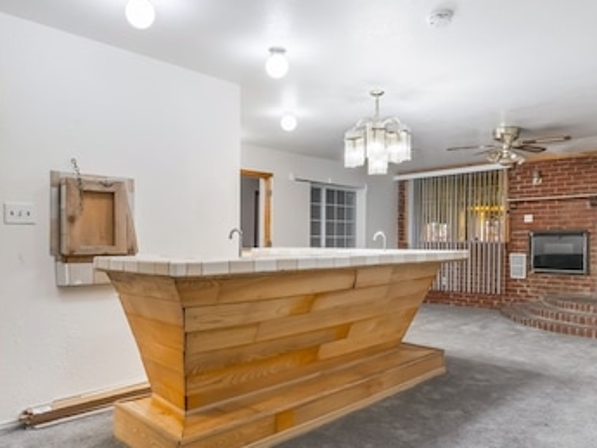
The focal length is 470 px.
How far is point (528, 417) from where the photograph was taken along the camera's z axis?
2.73m

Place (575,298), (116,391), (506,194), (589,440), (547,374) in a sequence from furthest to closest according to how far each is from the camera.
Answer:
(506,194), (575,298), (547,374), (116,391), (589,440)

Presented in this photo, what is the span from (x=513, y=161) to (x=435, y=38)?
8.59 feet

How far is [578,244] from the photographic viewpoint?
6742mm

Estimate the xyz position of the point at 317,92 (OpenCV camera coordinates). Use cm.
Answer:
(15, -108, 412)

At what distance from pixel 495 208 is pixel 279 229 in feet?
11.6

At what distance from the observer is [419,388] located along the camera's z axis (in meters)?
3.23

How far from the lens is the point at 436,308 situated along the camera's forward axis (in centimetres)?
751

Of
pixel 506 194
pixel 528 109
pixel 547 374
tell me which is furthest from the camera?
pixel 506 194

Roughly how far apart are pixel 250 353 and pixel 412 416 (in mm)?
1100

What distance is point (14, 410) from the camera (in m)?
2.49

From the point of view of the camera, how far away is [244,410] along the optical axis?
2265mm

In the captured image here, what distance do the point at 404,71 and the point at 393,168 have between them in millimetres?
4647

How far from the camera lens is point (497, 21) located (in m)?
2.87

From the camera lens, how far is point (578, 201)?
682 cm

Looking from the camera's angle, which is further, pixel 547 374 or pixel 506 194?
pixel 506 194

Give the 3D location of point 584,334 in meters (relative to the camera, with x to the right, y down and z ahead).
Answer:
(3.14, 1.25, 5.31)

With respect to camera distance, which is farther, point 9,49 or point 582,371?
point 582,371

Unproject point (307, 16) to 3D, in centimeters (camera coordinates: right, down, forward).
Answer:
(4, -114, 276)

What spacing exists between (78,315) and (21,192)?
0.79 meters

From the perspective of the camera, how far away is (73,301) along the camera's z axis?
279cm

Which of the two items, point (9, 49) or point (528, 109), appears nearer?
point (9, 49)

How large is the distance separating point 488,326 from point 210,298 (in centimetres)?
492
